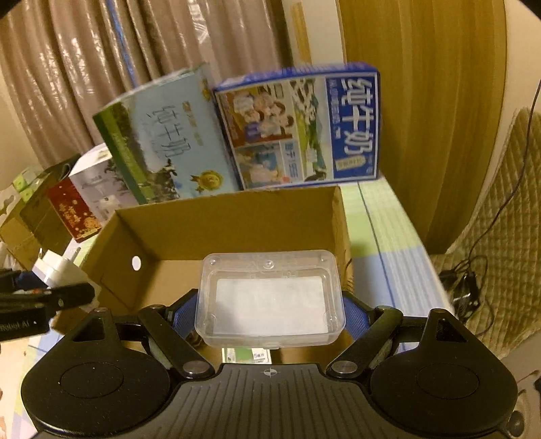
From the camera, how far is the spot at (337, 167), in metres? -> Roughly 0.464 metres from the viewpoint.
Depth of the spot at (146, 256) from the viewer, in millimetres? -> 416 millimetres.
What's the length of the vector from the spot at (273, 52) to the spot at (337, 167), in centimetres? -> It comes to 93.4 centimetres.
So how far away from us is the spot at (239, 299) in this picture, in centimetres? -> It's 12.0 centimetres away.
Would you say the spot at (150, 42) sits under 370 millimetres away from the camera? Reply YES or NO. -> NO.
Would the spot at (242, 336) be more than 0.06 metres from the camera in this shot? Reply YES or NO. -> YES.
